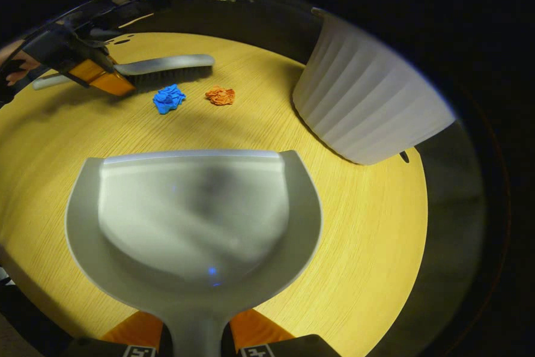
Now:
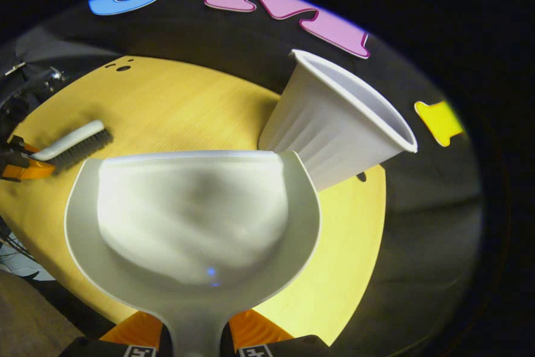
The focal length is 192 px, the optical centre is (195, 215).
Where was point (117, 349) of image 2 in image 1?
on the gripper
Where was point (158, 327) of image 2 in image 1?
on the gripper
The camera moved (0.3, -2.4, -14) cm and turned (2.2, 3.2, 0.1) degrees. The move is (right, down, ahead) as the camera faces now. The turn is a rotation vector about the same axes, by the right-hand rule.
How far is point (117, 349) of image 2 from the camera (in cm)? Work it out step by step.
Same point in image 1: it moves with the camera, so can't triangulate
Estimated depth ≈ 6.3 cm
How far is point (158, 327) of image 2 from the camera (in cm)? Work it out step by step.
Same point in image 1: it moves with the camera, so can't triangulate
Estimated depth ≈ 9.5 cm
